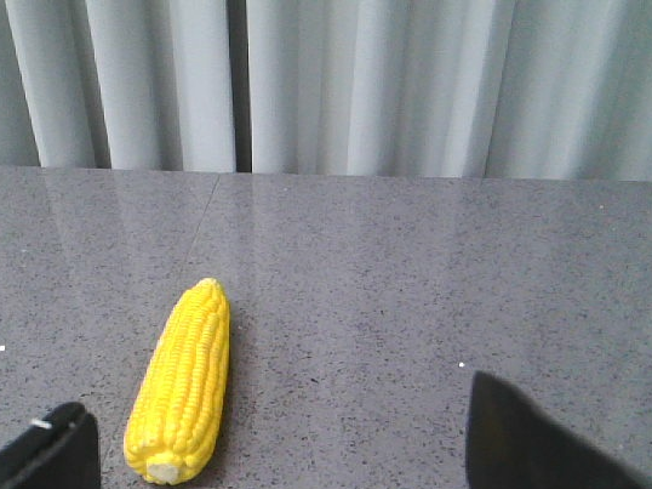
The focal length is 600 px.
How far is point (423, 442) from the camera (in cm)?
36.8
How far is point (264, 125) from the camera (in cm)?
70.7
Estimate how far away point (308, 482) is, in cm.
34.4
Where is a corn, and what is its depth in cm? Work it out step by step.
Location: (183, 380)
Opposite edges: (147, 369), (225, 395)
Apparent size = sqrt((225 - 147)**2 + (395 - 369)**2) = 82 px
Physical size ~ 5.0 cm
Distance from the camera = focal length * physical size / apparent size = 600 * 5.0 / 82 = 36.6 cm
